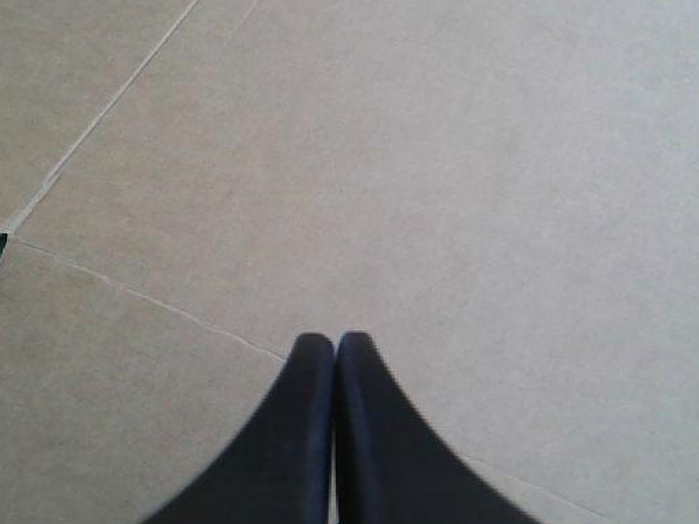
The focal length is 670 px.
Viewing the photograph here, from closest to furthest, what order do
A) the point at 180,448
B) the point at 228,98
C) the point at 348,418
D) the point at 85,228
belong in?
the point at 348,418
the point at 180,448
the point at 85,228
the point at 228,98

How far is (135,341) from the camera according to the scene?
0.25 metres

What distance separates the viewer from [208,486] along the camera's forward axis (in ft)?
0.24

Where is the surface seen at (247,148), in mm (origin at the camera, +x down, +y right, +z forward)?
(-50, -45, 294)

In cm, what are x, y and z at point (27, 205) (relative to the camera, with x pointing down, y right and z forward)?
(-2.4, -13.5, 27.9)

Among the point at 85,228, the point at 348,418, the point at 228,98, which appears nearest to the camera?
the point at 348,418

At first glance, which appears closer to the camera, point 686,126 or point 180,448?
point 180,448

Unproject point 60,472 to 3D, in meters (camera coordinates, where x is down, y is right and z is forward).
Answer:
(0.071, -0.098, 0.233)

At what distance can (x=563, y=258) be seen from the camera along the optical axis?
274 millimetres

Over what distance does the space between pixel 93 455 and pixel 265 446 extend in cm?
17.7

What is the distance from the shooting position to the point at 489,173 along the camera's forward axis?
0.29 metres

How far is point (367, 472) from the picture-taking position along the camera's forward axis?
0.08 m

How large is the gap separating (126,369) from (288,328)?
0.06 meters

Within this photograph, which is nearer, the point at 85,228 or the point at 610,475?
the point at 610,475

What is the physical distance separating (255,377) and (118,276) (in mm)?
70

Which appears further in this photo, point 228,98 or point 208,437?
point 228,98

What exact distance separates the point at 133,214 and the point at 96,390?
0.07 meters

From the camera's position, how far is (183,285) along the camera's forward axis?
0.26 meters

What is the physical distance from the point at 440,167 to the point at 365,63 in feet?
0.22

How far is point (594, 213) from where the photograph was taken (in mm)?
283

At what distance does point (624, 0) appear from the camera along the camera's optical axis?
33.6 cm

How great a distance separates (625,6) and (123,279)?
27.3 centimetres

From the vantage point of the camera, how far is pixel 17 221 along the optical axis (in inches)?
10.82
